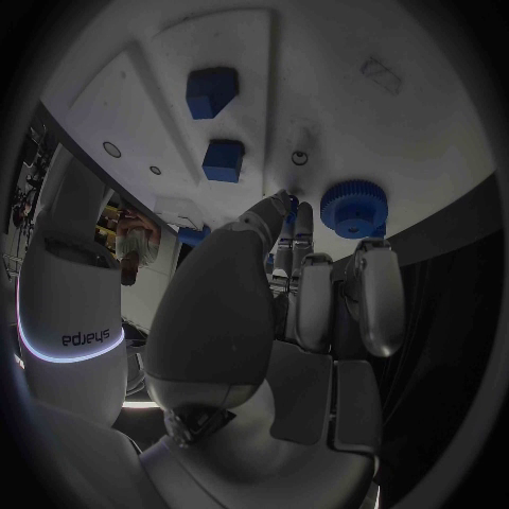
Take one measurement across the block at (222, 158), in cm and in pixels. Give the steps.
Physical size ≈ 2.1 cm
Edge pixels: (220, 180), (225, 141)
Size in pixels = √((225 − 220)² + (180 − 141)²) = 39 px
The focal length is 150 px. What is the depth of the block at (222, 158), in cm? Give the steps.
Depth = focal length × physical size ÷ size in pixels = 150 × 2.1 ÷ 39 = 8.1 cm
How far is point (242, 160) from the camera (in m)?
0.090
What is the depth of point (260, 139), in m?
0.077
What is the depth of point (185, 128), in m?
0.081
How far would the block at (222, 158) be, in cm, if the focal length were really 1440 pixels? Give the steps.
Depth = focal length × physical size ÷ size in pixels = 1440 × 2.1 ÷ 39 = 77.5 cm
